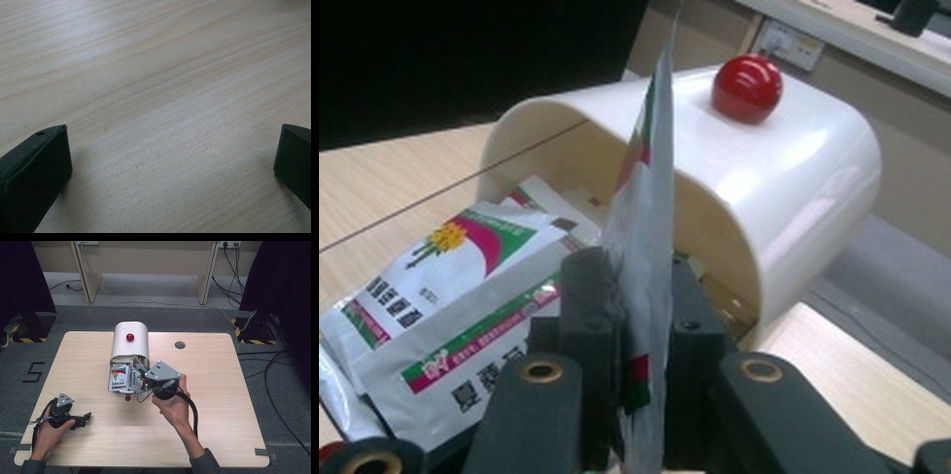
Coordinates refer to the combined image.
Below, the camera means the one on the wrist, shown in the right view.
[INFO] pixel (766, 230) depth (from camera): 0.160 m
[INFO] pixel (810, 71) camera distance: 1.498 m
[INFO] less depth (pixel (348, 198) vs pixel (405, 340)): pixel (405, 340)
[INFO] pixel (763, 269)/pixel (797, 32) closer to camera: pixel (763, 269)
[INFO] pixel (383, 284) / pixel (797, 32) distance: 1.521 m
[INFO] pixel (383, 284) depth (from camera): 0.172 m
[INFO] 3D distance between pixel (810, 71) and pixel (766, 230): 1.481 m
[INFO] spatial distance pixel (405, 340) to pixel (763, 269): 0.104 m
